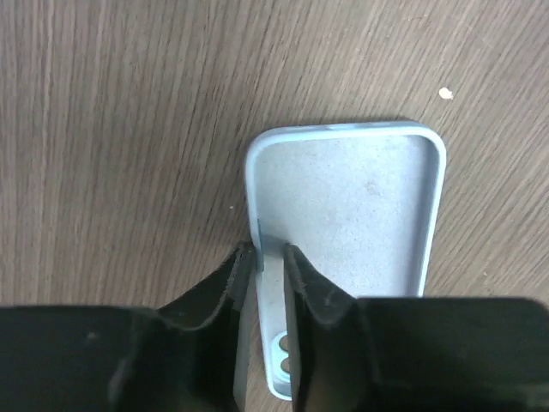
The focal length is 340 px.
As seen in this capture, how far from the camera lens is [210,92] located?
4.94 inches

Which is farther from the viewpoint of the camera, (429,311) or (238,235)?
(238,235)

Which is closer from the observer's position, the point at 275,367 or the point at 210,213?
the point at 210,213

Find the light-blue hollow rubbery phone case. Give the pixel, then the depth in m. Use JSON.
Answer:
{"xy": [360, 197], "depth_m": 0.142}

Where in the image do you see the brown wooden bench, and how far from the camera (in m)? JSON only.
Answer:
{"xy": [129, 129], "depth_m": 0.132}

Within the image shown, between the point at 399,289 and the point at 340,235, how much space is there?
0.044 meters

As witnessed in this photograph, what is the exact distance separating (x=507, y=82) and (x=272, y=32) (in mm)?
89

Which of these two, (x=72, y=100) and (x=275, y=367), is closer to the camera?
(x=72, y=100)

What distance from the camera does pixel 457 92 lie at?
0.125 m

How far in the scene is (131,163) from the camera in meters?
0.138

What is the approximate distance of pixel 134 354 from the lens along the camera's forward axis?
3.1cm

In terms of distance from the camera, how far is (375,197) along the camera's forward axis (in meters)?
0.142

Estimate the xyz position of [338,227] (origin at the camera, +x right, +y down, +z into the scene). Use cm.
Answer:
(2.8, 0.9, 14.8)

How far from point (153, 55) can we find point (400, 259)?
0.439ft

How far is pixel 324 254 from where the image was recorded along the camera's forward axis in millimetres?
155

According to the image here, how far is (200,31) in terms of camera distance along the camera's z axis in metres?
0.117

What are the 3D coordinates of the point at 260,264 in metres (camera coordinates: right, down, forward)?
(-0.007, 0.026, 0.154)

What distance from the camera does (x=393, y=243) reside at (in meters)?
0.152

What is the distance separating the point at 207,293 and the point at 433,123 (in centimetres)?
10.6
